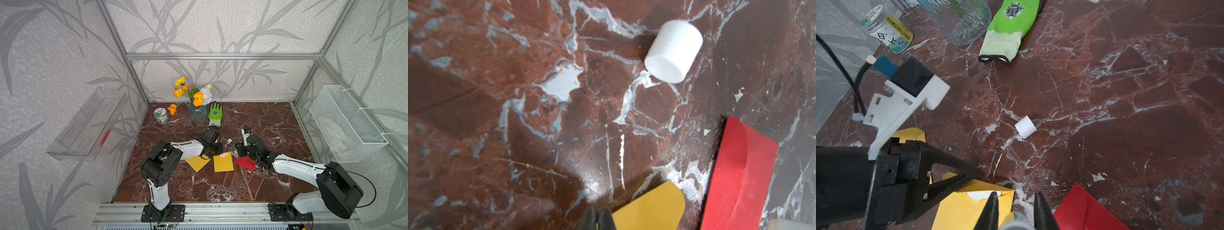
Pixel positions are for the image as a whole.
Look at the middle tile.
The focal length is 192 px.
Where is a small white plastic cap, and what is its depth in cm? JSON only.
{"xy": [673, 52], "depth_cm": 9.6}
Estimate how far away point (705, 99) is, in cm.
14.5
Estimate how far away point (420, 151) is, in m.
0.070
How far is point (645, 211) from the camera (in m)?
0.110
